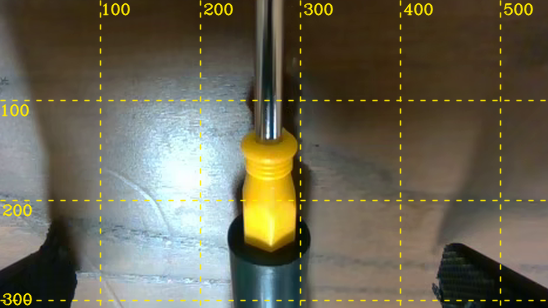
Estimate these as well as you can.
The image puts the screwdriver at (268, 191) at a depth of 0.072m.
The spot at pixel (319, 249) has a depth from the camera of 0.103m.
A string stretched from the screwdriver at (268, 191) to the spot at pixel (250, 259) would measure 0.016m.
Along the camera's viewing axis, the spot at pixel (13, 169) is 0.079m out.
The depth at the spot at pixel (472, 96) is 0.080m.
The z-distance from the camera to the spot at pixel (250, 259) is 0.078m.
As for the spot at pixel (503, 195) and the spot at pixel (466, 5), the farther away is the spot at pixel (503, 195).
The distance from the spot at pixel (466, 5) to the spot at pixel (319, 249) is 0.066m.
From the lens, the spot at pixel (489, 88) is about 0.080m away.
